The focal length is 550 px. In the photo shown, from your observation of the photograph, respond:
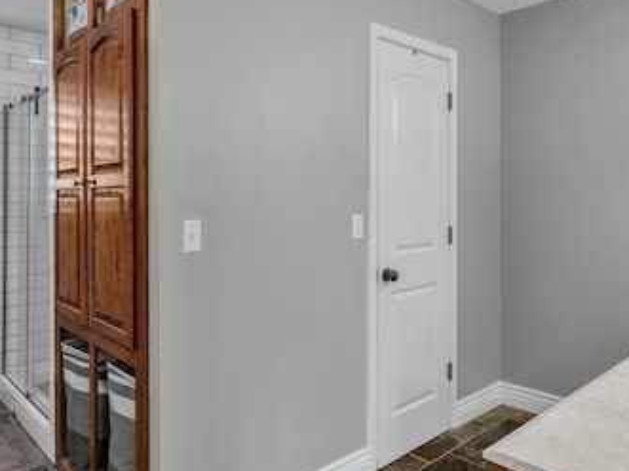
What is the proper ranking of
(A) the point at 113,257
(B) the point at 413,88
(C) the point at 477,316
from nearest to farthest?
1. (A) the point at 113,257
2. (B) the point at 413,88
3. (C) the point at 477,316

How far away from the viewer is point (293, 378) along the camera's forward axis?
229cm

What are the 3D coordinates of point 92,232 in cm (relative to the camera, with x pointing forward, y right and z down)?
(219, -89, -1)

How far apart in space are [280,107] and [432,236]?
1230mm

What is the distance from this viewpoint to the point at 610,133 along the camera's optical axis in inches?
119

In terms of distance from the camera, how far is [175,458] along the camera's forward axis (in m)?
1.89

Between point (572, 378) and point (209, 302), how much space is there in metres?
2.31

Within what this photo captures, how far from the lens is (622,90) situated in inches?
117

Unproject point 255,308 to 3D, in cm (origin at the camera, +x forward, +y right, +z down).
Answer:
(214, -23, 28)

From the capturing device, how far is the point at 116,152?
2.00m

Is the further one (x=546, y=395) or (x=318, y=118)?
(x=546, y=395)

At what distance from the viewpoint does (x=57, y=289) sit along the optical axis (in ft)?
8.48

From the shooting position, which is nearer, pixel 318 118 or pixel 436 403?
pixel 318 118

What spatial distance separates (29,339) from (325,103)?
2298 mm

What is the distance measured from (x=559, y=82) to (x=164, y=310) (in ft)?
8.55

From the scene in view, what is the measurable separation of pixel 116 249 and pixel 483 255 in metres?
2.24

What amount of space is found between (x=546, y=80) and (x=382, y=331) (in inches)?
71.2

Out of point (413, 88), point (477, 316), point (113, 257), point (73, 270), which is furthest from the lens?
point (477, 316)

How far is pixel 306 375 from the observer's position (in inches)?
92.2

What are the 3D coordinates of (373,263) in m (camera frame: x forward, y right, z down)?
(2.63, 0.28, 0.13)

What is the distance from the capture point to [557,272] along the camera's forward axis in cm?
325

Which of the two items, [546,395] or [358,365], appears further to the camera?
[546,395]

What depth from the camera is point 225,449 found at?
2040mm
